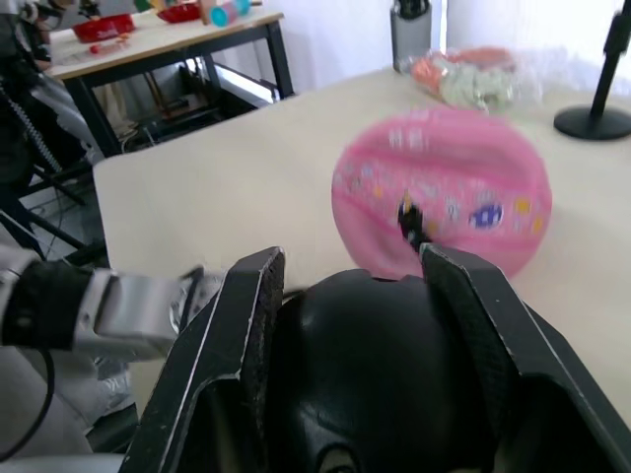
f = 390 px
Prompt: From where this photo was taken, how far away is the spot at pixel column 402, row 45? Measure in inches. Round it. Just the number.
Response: 31

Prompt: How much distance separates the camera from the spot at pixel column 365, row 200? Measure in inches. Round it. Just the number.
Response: 13

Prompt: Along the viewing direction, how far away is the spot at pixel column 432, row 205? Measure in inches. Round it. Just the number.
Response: 12

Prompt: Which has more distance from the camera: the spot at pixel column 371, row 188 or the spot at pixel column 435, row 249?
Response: spot at pixel column 371, row 188

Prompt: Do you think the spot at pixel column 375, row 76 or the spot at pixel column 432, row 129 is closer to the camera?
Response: spot at pixel column 432, row 129

